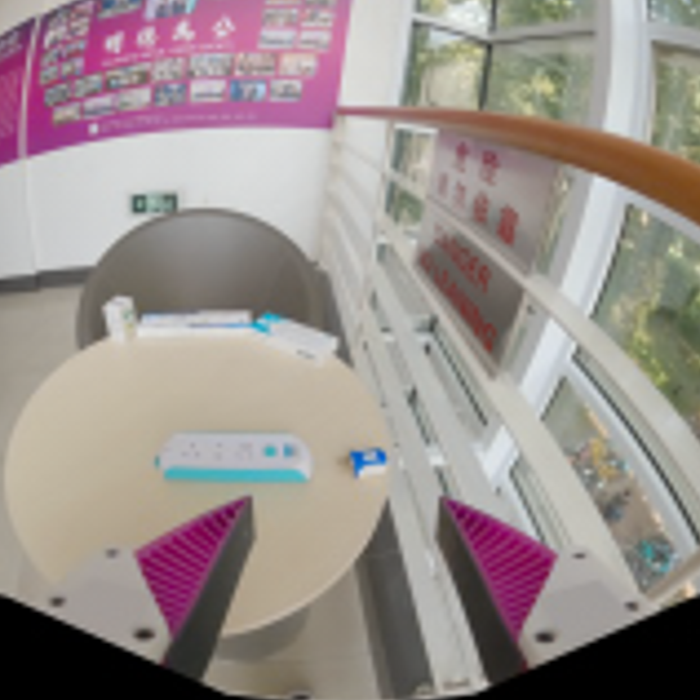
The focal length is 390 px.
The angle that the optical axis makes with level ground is 35 deg.
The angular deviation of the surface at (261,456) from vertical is 88 deg.
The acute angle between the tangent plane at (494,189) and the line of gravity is 0 deg.
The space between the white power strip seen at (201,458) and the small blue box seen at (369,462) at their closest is 57 mm.
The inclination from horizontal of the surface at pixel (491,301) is 89 deg.
